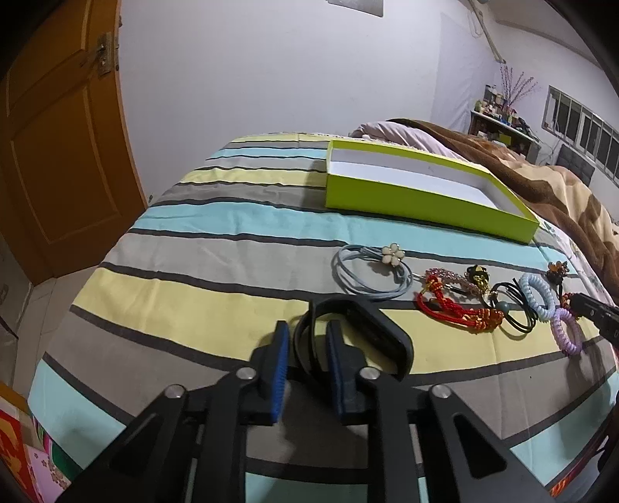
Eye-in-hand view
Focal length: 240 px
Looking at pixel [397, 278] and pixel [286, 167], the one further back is pixel [286, 167].
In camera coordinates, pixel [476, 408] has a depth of 3.5 inches.
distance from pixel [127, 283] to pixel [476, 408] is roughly 9.7 inches
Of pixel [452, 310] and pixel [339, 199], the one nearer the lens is pixel [452, 310].
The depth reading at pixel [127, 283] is 5.7 inches.
